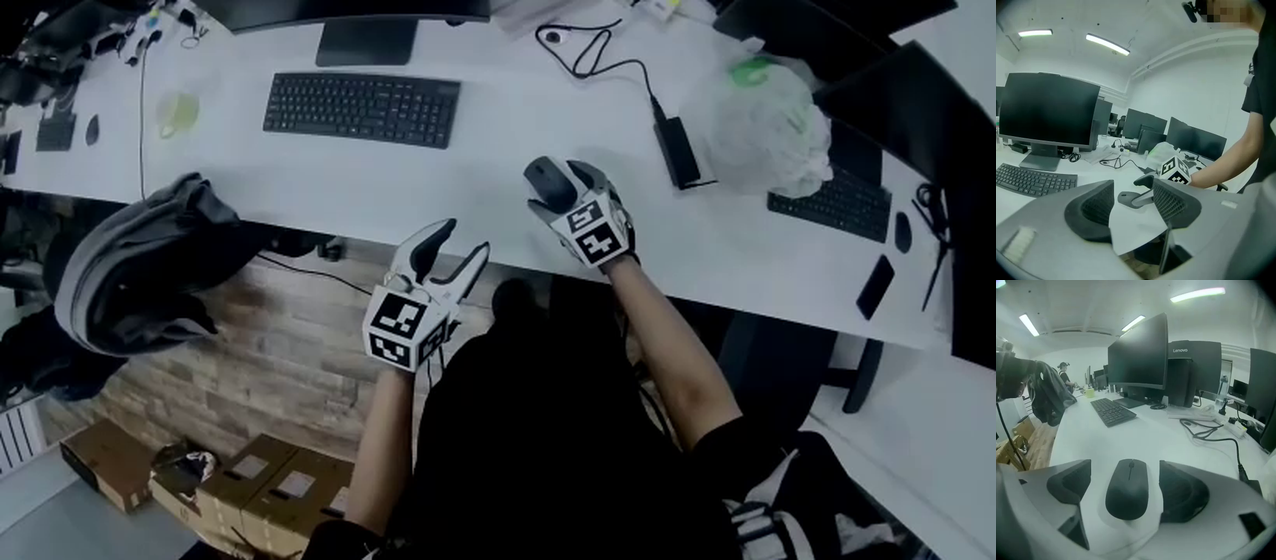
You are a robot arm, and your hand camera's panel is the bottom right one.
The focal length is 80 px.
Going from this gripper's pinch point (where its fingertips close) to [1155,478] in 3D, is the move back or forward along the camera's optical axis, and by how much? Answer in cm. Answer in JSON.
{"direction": "forward", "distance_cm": 3.3}

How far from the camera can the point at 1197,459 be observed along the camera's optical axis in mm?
169

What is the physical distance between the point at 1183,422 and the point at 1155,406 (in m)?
0.190

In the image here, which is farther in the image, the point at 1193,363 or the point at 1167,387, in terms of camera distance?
the point at 1167,387

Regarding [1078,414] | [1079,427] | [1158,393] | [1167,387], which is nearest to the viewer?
[1079,427]

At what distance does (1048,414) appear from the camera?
2.979 feet

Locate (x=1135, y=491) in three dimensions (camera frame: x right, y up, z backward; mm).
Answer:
(3, -102, -95)

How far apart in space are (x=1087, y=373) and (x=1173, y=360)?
154.7 centimetres

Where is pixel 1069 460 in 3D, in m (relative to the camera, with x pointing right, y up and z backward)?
(-0.161, -0.103, -0.152)

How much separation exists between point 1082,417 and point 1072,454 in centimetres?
23.7

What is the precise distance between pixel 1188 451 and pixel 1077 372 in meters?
4.138

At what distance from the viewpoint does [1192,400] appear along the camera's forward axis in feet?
1.310

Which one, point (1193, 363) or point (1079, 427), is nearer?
point (1079, 427)

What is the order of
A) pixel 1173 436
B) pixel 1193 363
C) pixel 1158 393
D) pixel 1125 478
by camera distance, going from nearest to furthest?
1. pixel 1125 478
2. pixel 1173 436
3. pixel 1193 363
4. pixel 1158 393

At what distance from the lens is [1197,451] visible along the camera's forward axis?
189 millimetres

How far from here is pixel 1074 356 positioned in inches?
93.12

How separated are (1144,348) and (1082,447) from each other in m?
0.455

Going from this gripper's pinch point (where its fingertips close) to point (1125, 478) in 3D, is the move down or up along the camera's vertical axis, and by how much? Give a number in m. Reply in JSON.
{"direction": "down", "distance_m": 0.035}

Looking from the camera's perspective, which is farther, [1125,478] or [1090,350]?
[1090,350]

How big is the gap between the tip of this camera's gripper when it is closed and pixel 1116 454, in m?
0.090

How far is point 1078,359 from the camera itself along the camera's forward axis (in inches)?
98.91

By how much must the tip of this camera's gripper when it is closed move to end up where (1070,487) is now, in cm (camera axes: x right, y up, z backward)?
(-2.9, -0.2, 6.2)

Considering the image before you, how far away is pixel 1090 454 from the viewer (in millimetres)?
177

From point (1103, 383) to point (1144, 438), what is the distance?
1383 mm

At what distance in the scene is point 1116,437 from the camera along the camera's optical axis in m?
0.240

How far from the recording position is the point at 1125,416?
1.078 ft

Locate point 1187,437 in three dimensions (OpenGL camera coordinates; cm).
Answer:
(16.2, -5.5, -24.1)
